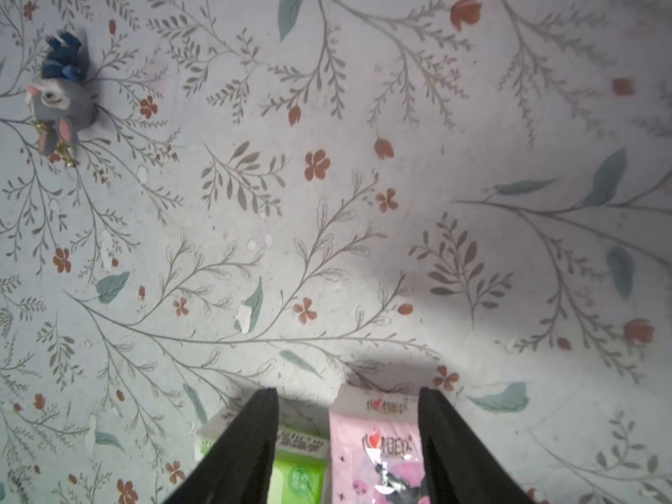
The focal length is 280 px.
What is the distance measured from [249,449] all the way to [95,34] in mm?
278

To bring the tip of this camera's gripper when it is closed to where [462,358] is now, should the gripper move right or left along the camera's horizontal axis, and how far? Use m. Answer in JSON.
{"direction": "right", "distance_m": 0.061}

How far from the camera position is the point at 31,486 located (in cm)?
23.2

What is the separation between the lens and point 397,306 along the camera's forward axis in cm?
15.3

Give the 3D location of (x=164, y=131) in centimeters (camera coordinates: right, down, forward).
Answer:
(-11.5, -7.5, 19.2)

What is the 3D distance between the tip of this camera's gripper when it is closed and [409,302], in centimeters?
7.0

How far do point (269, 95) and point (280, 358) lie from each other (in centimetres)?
14.8

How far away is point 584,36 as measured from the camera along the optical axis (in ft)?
0.42

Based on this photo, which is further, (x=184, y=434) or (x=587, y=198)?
(x=184, y=434)

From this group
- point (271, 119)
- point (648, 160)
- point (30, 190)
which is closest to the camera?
point (648, 160)

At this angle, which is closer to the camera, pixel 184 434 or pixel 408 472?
pixel 408 472

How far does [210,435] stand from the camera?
0.16 meters

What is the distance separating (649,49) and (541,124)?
0.05 m

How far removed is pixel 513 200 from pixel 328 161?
0.10 m

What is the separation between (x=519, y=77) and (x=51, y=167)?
31.8cm

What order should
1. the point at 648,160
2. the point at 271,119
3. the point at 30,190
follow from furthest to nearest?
1. the point at 30,190
2. the point at 271,119
3. the point at 648,160

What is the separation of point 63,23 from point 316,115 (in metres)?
0.22

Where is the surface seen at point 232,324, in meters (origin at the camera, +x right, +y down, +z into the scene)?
(-0.065, 0.042, 0.181)

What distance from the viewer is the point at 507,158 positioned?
13.7 centimetres

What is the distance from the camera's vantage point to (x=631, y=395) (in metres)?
0.12

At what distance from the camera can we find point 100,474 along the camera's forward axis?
21.3 centimetres

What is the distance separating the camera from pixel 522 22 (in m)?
0.13

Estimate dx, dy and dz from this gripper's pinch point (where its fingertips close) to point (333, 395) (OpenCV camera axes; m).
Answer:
(-0.006, 0.028, 0.069)

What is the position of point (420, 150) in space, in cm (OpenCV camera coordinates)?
(4.5, -5.1, 14.8)

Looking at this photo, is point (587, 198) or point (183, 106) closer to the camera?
point (587, 198)

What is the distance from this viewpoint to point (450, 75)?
143 mm

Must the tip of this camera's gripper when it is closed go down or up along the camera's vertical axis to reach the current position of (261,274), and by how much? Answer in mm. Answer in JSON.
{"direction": "up", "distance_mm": 36}
